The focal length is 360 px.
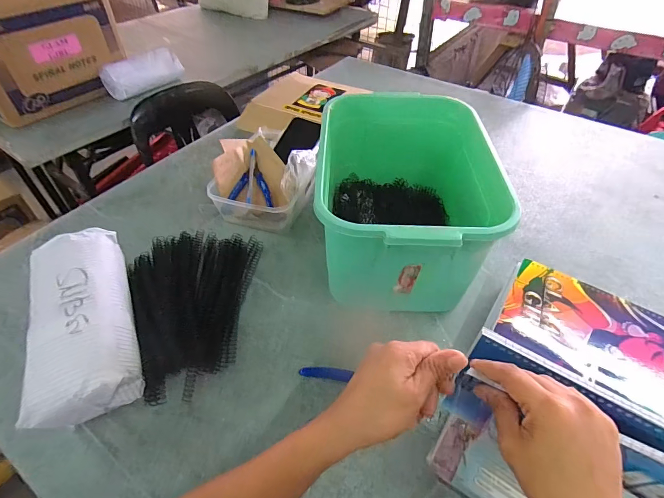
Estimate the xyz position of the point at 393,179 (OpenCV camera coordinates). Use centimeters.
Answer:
(12.1, -13.8, 71.4)

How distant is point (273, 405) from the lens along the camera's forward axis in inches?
17.64

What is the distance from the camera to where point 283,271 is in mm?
591

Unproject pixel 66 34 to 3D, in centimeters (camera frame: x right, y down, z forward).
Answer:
(-89.6, -72.2, 122.9)

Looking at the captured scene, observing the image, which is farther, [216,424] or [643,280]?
[643,280]

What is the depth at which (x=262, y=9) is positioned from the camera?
2.078 meters

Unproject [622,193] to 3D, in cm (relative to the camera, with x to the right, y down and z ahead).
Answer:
(59.6, -11.4, 73.4)

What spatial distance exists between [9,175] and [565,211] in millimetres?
2616

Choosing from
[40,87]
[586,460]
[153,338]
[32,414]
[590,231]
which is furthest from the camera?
[40,87]

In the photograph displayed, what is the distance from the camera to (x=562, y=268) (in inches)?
23.56

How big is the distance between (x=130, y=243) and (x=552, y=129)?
100.9 cm

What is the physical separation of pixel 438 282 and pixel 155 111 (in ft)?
3.787

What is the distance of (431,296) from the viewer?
0.505 metres

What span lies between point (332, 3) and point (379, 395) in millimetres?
2566

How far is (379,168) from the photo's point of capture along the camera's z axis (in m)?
0.705

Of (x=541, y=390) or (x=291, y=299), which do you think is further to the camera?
(x=291, y=299)

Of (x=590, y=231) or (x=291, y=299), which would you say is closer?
(x=291, y=299)

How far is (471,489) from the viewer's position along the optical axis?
14.66 inches

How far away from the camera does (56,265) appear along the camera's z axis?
0.491 m

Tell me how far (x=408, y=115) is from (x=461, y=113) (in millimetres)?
88

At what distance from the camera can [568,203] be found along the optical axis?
2.318ft

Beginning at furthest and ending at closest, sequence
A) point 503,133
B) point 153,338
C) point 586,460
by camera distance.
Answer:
point 503,133, point 153,338, point 586,460

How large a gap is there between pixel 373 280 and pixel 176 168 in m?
0.565
